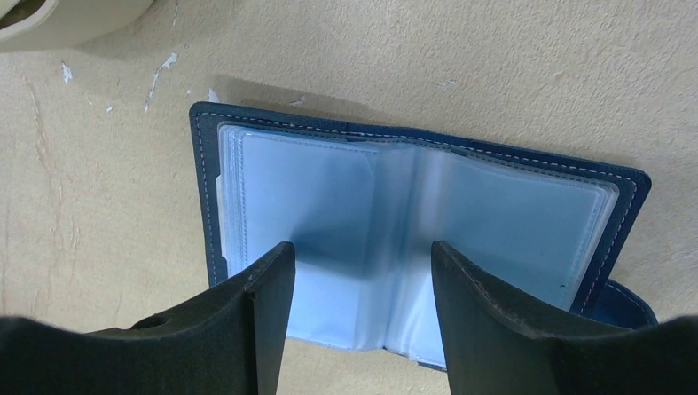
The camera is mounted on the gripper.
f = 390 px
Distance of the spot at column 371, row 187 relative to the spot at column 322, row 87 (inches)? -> 1.6 in.
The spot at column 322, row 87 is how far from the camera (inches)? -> 5.6 in.
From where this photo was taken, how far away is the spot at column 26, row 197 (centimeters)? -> 21.2 cm.
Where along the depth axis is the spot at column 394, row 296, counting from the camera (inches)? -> 6.3 in.
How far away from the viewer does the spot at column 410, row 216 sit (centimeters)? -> 14.5 cm.
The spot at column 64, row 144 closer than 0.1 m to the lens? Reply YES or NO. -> NO.
